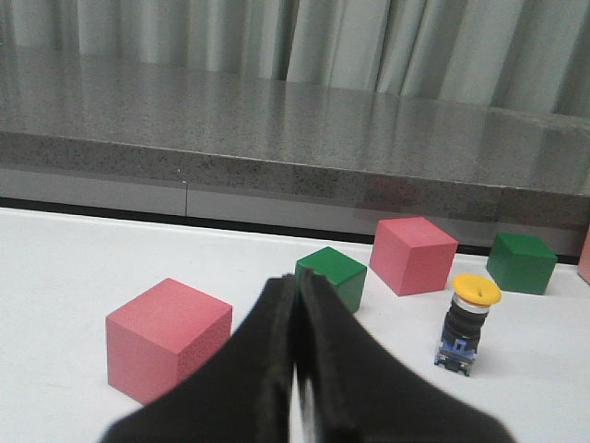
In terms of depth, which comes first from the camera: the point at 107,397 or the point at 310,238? point at 107,397
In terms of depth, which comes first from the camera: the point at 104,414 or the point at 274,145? point at 104,414
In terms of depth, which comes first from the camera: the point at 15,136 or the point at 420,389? point at 420,389
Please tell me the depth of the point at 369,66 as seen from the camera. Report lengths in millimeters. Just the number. 1115
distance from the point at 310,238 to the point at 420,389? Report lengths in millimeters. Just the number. 511
